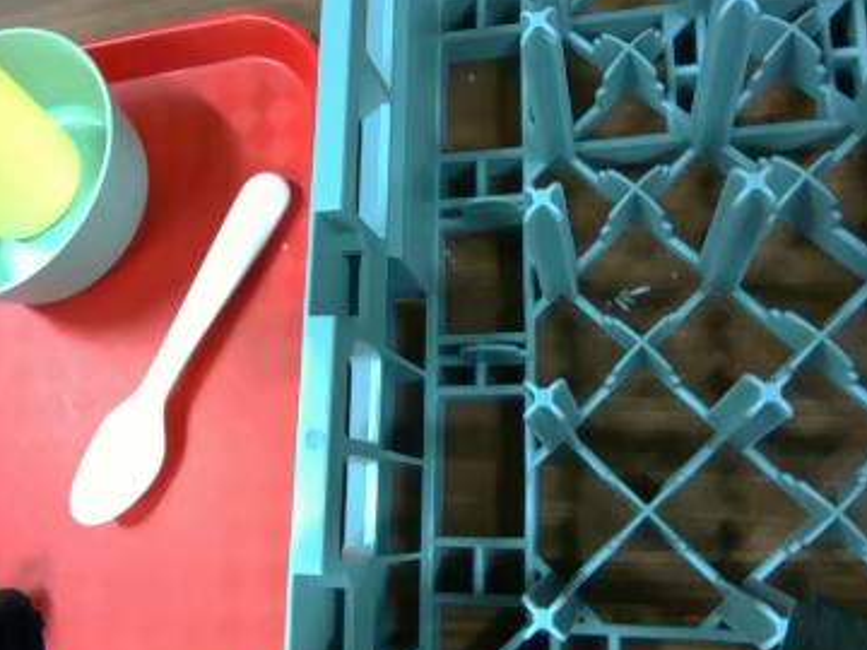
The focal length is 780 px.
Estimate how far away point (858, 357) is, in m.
0.262
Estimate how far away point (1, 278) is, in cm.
35.1
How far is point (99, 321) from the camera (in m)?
0.342
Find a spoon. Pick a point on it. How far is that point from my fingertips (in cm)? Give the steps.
Where the fingertips would meet: pixel (409, 631), depth ~ 9.5 cm
Spoon: pixel (181, 347), depth ~ 31.4 cm
Forward = object depth - fingertip depth = 31.4 - 9.5 = 21.9 cm
Right of the fingertips ~ -9.2 cm
Down from the fingertips ~ -3.4 cm
Total distance = sqrt(forward**2 + right**2 + down**2) = sqrt(21.9**2 + (-9.2)**2 + (-3.4)**2) = 24.0 cm
